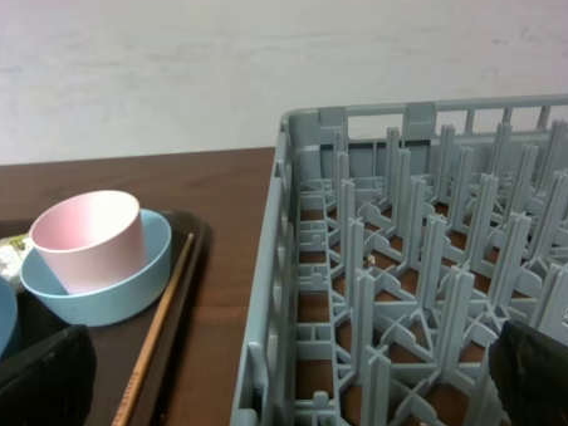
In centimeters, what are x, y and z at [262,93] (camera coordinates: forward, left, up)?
(57.3, 3.1, 16.8)

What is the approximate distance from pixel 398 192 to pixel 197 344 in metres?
0.225

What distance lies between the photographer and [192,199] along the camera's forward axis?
1.628 ft

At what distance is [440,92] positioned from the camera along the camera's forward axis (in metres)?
0.566

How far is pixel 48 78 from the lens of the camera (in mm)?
568

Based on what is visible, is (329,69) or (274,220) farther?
(329,69)

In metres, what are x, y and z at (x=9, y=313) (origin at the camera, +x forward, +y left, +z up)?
(0.294, 0.198, -0.073)

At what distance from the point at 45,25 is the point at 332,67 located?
1.257 feet

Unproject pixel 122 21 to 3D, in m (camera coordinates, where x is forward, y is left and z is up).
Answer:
(0.528, 0.211, 0.249)

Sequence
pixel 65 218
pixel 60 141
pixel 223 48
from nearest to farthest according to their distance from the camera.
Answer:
pixel 65 218
pixel 223 48
pixel 60 141

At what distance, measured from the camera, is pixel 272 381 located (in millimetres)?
182

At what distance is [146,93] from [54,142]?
17.1 centimetres

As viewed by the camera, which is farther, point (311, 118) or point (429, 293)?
point (311, 118)

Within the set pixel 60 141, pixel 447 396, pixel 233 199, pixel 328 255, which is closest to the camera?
pixel 447 396

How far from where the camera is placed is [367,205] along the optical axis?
41.3 centimetres

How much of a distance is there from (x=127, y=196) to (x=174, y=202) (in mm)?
178

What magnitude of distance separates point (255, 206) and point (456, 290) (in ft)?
0.931

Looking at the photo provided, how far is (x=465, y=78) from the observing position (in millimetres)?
556

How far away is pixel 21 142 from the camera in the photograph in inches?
24.42

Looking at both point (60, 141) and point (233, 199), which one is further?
point (60, 141)

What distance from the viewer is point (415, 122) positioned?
0.441 m

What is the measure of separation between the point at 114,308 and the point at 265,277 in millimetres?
154

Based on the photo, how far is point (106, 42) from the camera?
1.777ft
